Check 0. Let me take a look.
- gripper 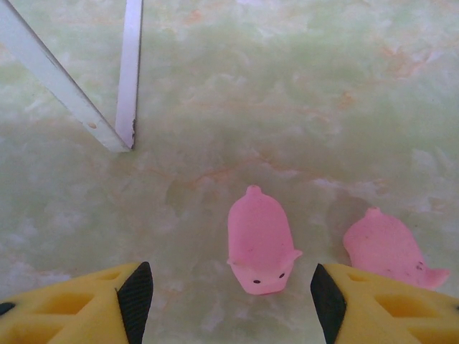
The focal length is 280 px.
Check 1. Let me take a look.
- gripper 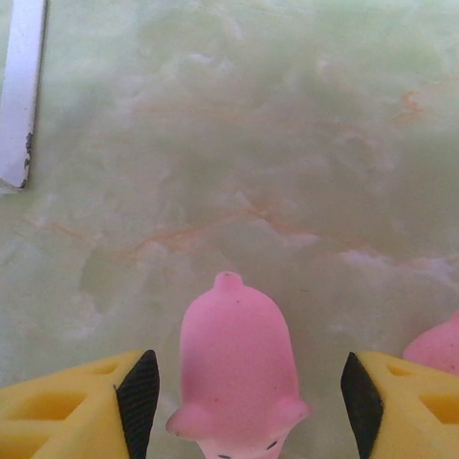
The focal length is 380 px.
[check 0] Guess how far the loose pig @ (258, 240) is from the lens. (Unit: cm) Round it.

Somewhere near 12 centimeters.

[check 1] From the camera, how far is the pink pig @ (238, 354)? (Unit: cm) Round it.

I'd say 9 centimeters.

